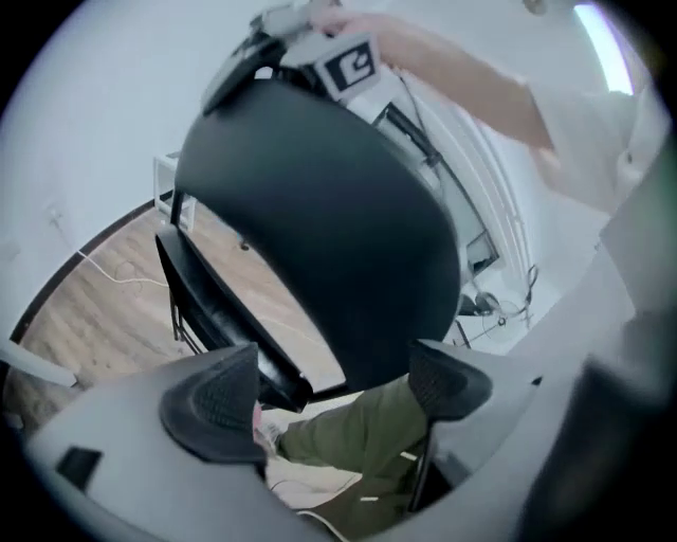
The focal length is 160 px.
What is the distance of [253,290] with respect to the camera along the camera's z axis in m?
1.017

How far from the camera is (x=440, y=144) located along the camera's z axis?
148.2cm

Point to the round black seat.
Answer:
(318, 213)

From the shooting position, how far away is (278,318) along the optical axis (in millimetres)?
1012

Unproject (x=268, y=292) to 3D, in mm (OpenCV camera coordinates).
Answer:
(-497, 179, 1080)

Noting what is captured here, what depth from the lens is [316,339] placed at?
3.585 ft

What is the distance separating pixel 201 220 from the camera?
1.033 meters

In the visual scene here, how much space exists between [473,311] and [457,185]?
6.543ft

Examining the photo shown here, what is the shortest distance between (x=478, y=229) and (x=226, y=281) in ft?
12.575

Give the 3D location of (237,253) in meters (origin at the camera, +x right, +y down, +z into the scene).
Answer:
(-0.768, -0.109, 1.105)

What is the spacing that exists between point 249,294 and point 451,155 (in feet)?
8.764

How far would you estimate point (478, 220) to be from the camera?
90.90 inches

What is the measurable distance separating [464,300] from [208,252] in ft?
6.418

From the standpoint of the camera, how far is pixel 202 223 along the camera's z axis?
102.7 cm

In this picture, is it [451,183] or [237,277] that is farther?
[451,183]

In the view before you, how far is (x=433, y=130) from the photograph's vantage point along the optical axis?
136.7 cm
